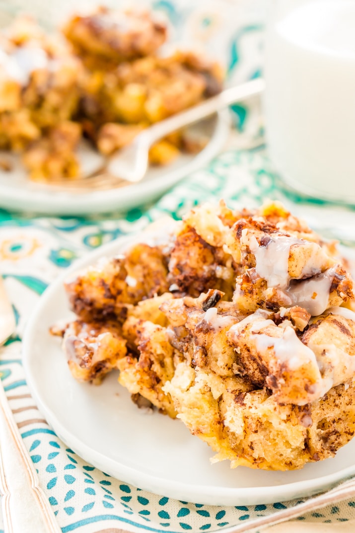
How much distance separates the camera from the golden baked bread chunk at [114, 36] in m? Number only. 0.584
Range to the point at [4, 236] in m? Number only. 0.492
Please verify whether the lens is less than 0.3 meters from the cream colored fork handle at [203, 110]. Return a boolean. False
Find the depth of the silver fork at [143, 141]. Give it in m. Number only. 0.561
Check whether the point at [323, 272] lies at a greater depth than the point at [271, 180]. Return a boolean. False
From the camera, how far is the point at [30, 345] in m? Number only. 0.404
